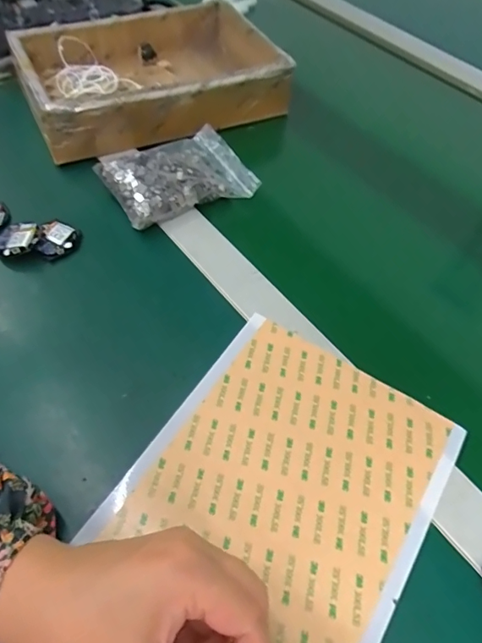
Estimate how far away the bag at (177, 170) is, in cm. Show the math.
Endpoints: (93, 167), (260, 184)
True size ≈ 16.2 cm
Apparent size = √((260 - 93)² + (184 - 167)²) = 168 px
Focal length ≈ 480 px
Depth = focal length · true size / apparent size = 480 · 16.2 / 168 = 46.3 cm
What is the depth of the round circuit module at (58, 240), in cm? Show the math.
Endpoints: (36, 242), (80, 242)
True size ≈ 3.9 cm
Apparent size = 80 - 36 = 44 px
Depth = focal length · true size / apparent size = 480 · 3.9 / 44 = 42.5 cm
